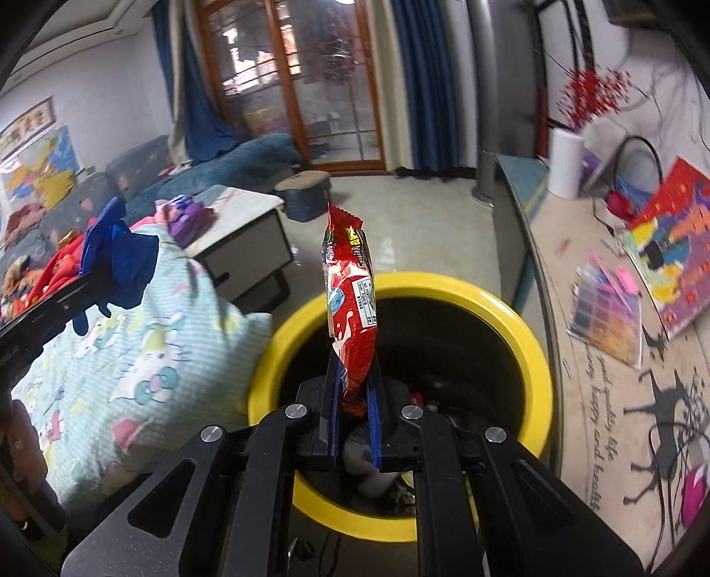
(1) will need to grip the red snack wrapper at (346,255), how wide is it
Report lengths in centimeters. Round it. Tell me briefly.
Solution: roughly 2 cm
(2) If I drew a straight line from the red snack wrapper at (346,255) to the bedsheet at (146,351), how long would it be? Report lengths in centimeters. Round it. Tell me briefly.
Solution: Best guess: 22 cm.
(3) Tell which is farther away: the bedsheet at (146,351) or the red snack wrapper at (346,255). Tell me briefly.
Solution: the bedsheet
